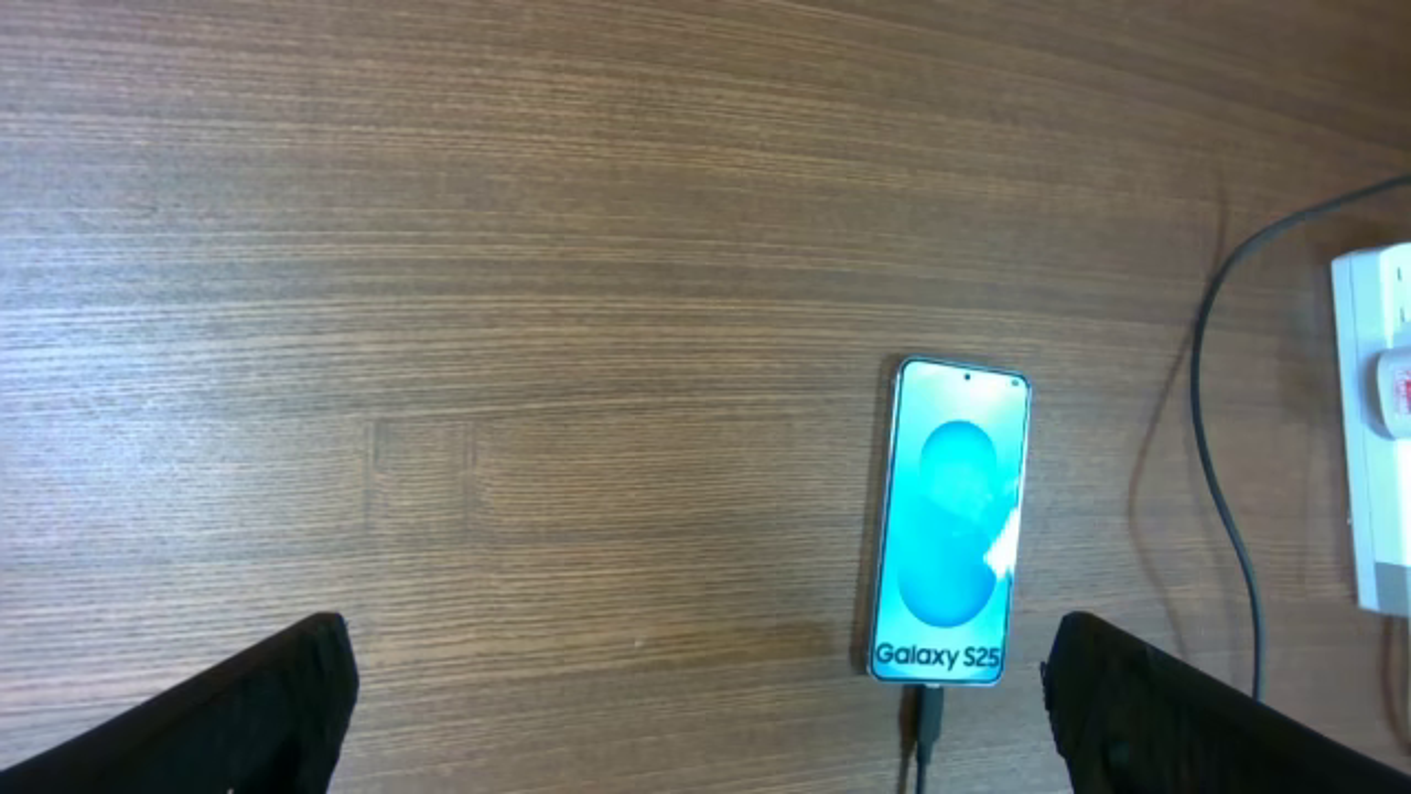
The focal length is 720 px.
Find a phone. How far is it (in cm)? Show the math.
Pixel: (949, 548)
Edges: (935, 682), (964, 364)
Apparent size = √((964 − 935)² + (682 − 364)²) = 319 px
Physical size ≈ 14.6 cm
Distance = focal length × physical size ÷ apparent size = 720 × 14.6 ÷ 319 = 33.0 cm
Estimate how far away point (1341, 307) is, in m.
0.402
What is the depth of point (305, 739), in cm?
8.4
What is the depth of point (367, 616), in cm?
26.9
